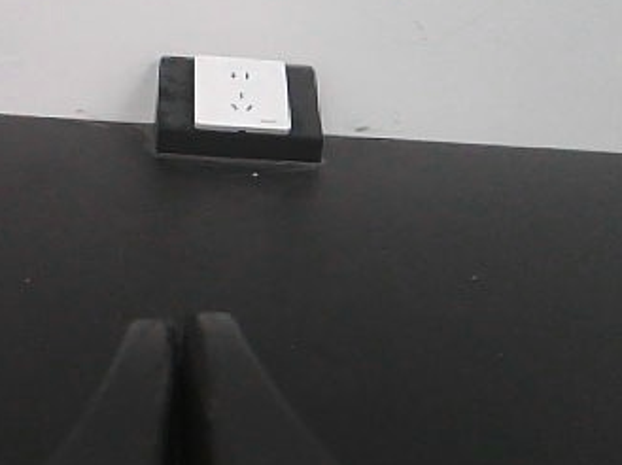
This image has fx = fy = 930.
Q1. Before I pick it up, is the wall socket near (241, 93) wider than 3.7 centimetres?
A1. yep

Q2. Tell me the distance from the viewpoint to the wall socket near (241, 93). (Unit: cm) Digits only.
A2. 83.6

